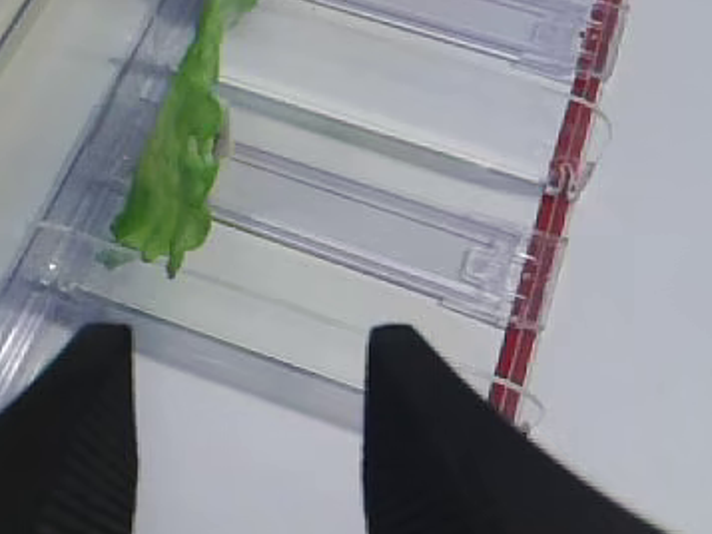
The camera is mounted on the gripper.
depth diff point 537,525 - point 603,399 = -28.0 centimeters
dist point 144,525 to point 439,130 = 18.8 centimeters
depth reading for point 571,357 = 36.3 centimeters
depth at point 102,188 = 37.1 centimeters
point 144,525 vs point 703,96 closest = point 144,525
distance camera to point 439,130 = 39.6 centimeters
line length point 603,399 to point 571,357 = 1.7 centimeters
